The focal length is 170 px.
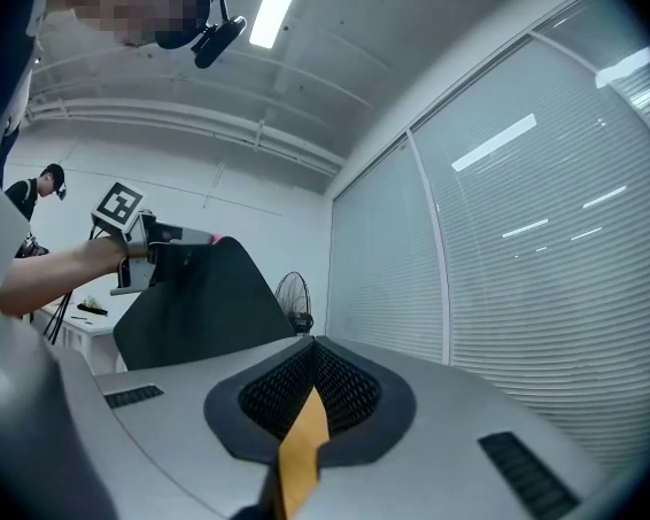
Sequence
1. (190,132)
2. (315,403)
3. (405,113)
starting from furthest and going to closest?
1. (190,132)
2. (405,113)
3. (315,403)

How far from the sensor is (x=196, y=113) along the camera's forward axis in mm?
1058

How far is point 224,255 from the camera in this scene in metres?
0.29

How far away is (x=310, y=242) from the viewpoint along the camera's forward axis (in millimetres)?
1860

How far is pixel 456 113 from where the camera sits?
653mm

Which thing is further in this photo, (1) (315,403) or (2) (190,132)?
(2) (190,132)

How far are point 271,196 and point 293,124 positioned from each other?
110.0cm

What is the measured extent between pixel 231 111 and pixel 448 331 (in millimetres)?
2841

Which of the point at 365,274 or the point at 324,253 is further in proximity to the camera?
the point at 324,253

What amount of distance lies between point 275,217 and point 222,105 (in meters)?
1.68

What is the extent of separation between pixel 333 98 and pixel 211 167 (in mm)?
1683

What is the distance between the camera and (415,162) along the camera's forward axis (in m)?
0.93

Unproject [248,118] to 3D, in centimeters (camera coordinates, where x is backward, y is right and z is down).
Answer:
(-164.0, -92.7, -172.2)

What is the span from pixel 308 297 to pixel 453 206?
109.9 centimetres

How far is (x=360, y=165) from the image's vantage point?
1.48 m

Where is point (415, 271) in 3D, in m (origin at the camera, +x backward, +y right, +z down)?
(-0.843, 0.466, 0.062)

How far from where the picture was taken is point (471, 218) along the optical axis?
611 mm

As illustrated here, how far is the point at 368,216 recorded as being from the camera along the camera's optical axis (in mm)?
1277

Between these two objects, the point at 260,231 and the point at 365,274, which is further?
the point at 260,231

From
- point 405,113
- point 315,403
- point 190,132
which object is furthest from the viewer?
point 190,132

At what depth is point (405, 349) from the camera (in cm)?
78.1

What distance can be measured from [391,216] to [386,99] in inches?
48.47

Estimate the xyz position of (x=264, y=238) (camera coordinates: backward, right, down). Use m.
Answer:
(-1.659, -0.600, -0.215)
